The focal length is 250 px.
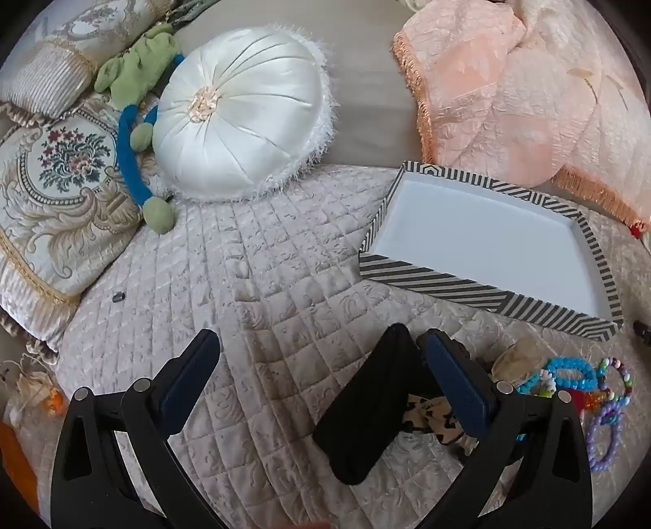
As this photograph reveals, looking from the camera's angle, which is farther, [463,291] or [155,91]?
[155,91]

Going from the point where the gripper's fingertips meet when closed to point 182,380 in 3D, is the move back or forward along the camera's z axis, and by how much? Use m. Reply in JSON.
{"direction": "back", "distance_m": 0.060}

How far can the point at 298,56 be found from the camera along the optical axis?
0.31m

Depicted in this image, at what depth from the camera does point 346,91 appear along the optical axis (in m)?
0.40

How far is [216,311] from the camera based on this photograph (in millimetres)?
247

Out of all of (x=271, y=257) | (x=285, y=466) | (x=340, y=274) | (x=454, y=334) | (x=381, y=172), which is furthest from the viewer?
(x=381, y=172)

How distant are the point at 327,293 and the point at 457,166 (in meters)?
0.35

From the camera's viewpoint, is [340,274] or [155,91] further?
[155,91]

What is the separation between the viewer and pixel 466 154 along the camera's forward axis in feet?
1.23

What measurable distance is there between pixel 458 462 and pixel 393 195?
33.7 cm

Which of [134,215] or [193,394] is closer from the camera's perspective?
[193,394]

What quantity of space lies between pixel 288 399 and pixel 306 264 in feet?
0.50

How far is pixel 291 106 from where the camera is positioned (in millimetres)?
327

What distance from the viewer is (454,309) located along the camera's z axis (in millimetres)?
214

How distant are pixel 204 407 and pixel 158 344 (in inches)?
3.94

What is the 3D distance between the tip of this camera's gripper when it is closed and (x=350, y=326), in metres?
0.10

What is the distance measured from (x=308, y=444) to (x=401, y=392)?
8.1cm

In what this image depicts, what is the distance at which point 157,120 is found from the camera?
14.99 inches

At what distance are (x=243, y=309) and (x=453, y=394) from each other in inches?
8.25

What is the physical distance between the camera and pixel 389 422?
12.0 centimetres

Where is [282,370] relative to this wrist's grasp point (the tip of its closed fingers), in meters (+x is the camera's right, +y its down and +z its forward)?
(-0.033, 0.052, 0.065)

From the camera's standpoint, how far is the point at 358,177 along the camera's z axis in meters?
0.43

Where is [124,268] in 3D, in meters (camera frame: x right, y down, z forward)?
(-0.343, 0.004, 0.335)

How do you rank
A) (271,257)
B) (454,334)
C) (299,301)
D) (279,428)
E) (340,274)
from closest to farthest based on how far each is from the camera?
(279,428), (454,334), (299,301), (340,274), (271,257)

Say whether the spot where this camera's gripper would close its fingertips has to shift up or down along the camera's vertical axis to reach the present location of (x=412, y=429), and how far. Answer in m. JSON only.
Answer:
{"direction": "down", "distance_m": 0.063}

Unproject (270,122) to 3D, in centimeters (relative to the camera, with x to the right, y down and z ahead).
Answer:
(-8.0, -22.1, 33.4)

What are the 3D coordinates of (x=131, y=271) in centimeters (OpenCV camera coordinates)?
(-31.5, 0.8, 32.7)
